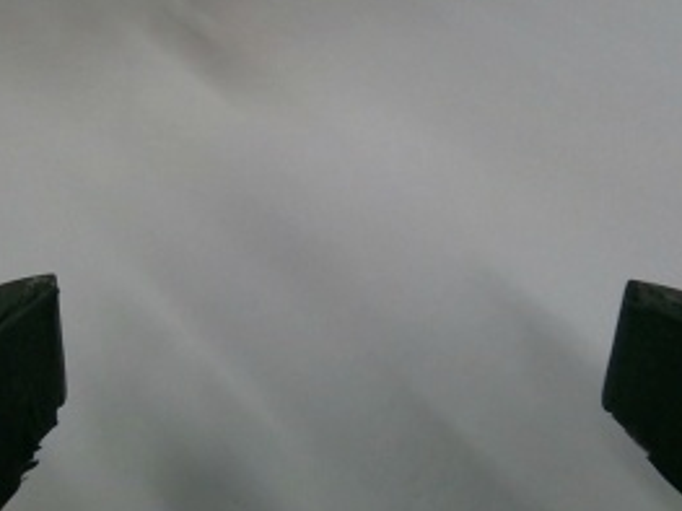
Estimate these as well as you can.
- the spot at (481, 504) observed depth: 11.7 cm
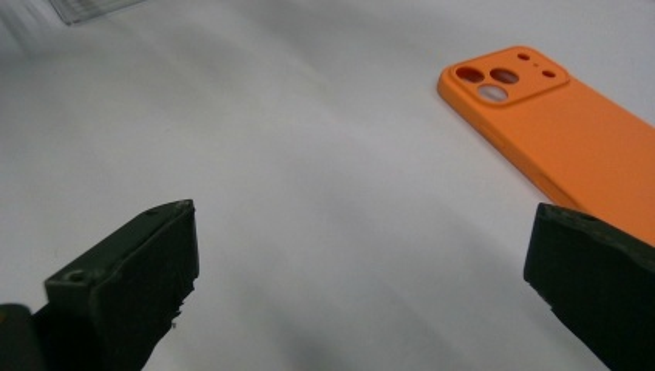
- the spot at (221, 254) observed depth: 14.6 cm
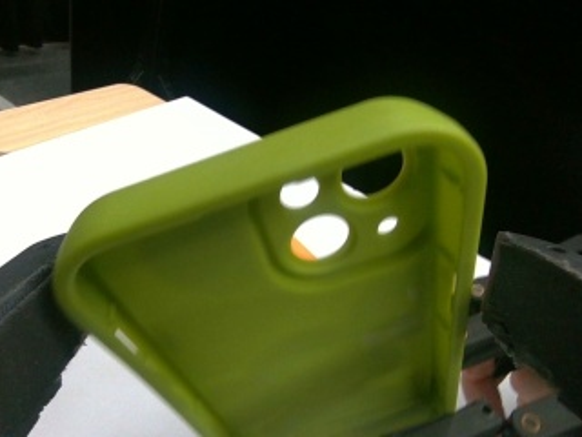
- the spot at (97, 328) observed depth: 7.0 cm
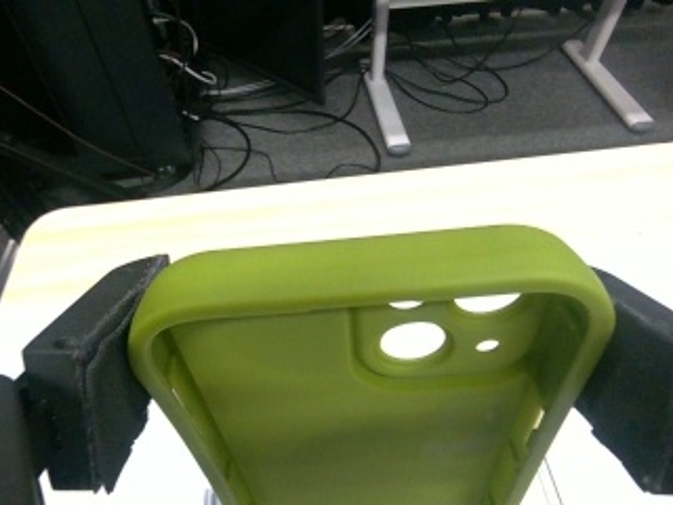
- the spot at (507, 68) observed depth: 166.6 cm
